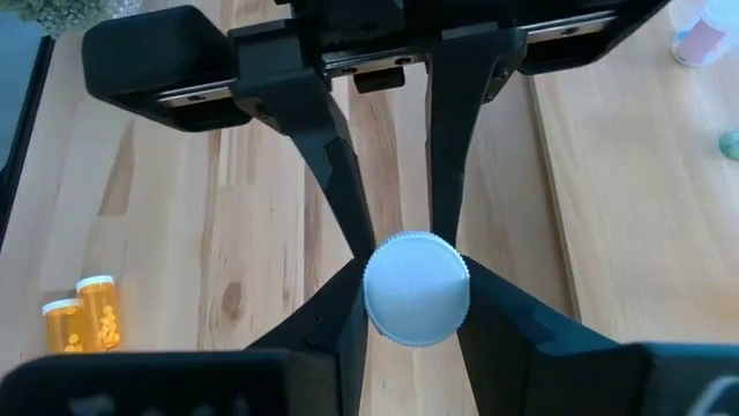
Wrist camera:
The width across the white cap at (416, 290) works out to 2.4 cm.
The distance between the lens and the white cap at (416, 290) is 8.6 cm.
